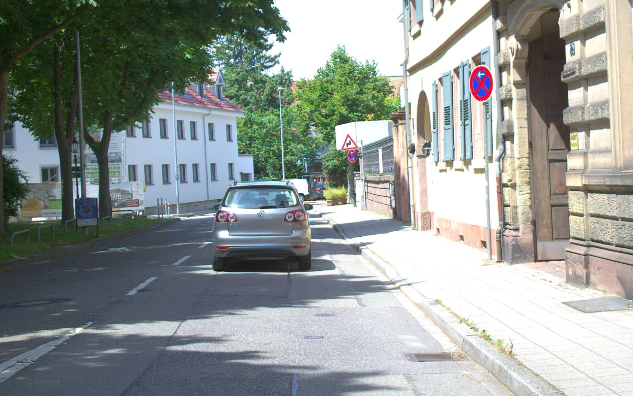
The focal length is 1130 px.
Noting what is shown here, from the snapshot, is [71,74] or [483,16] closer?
[483,16]

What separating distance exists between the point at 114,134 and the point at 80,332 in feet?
126

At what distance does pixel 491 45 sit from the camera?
2005cm

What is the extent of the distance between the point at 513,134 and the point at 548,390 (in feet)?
33.3

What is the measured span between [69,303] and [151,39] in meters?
24.8

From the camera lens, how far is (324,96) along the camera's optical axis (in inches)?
2866

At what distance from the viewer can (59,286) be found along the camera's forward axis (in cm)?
1898

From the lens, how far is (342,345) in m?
11.1

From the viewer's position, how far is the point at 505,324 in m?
11.4

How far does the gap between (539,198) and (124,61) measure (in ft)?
88.1

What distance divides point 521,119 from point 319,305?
195 inches

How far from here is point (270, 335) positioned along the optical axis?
11680 mm

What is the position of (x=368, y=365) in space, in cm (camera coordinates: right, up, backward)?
(47, -148, -980)

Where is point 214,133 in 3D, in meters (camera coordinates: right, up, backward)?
(-6.93, 4.18, -78.66)

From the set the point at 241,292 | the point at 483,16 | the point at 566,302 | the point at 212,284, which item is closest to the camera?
the point at 566,302

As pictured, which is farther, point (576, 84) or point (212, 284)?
point (212, 284)

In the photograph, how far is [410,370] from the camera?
966 centimetres

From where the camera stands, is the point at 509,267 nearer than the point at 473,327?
No

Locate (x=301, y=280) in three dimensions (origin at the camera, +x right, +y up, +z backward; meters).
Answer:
(-0.20, -1.40, -18.36)

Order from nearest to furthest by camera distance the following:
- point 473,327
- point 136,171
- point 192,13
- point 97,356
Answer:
point 97,356 → point 473,327 → point 192,13 → point 136,171

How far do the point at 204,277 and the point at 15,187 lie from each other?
16070 mm

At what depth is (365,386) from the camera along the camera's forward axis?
341 inches

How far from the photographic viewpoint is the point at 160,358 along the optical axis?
33.2 ft
